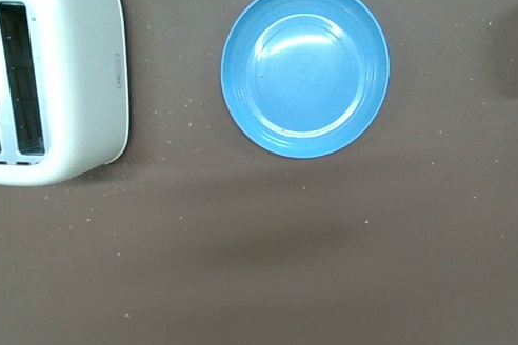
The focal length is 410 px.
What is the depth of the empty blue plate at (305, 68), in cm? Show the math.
Physical size ≈ 19.9 cm
Edge pixels: (220, 69), (390, 69)
Apparent size = 390 − 220 = 170 px
Distance = focal length × physical size / apparent size = 410 × 19.9 / 170 = 48.0 cm
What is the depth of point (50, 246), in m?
0.585
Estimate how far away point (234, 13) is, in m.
0.484
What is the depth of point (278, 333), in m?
0.624
